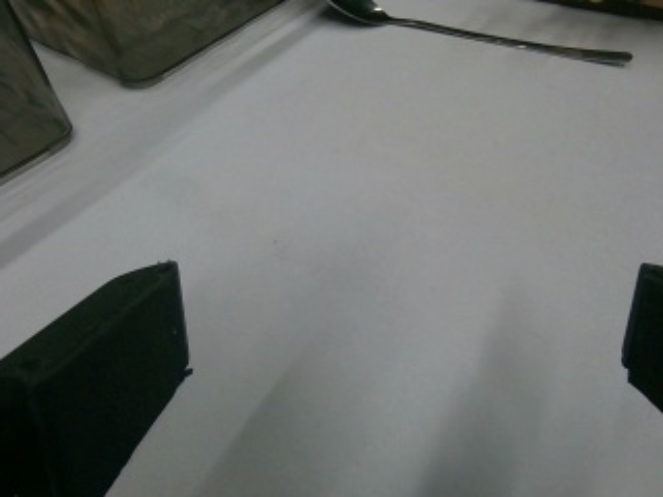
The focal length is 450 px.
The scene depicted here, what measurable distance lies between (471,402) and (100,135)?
0.559 ft

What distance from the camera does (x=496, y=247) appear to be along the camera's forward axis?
0.158 m

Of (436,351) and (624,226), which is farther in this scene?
(624,226)

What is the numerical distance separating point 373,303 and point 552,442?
64mm

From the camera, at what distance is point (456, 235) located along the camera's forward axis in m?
0.161

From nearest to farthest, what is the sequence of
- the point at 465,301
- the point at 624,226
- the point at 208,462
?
the point at 208,462 → the point at 465,301 → the point at 624,226

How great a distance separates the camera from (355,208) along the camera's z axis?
16.7 centimetres

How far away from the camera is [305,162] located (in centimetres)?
18.1

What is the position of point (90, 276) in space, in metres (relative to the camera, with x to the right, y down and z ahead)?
(-0.075, 0.009, 0.146)

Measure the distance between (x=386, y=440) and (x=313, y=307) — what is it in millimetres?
45

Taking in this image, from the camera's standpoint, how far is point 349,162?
0.182 metres

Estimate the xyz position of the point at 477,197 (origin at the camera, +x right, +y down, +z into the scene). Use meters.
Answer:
(0.057, -0.020, 0.173)

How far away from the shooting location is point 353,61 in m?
0.227

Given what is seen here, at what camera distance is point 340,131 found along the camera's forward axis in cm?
19.4

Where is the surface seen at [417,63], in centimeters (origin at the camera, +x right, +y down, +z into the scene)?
(4.5, -9.6, 22.9)

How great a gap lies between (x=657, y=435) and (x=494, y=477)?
0.167 ft

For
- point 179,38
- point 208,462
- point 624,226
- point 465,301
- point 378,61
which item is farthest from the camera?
point 378,61

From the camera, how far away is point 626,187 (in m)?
0.180

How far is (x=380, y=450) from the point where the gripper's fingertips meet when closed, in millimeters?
46

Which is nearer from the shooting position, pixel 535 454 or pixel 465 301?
pixel 535 454

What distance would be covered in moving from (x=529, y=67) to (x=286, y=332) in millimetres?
195

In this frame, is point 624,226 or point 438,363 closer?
point 438,363

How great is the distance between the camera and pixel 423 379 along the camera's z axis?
0.421ft

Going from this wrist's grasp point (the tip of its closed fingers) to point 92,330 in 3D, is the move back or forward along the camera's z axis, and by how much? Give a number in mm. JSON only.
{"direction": "back", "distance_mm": 48}

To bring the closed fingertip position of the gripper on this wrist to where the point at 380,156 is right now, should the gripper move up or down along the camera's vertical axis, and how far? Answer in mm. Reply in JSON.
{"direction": "up", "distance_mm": 46}

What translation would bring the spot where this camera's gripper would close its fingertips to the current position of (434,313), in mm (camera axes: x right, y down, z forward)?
(15, 13, 29)

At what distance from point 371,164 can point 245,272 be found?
6.9 cm
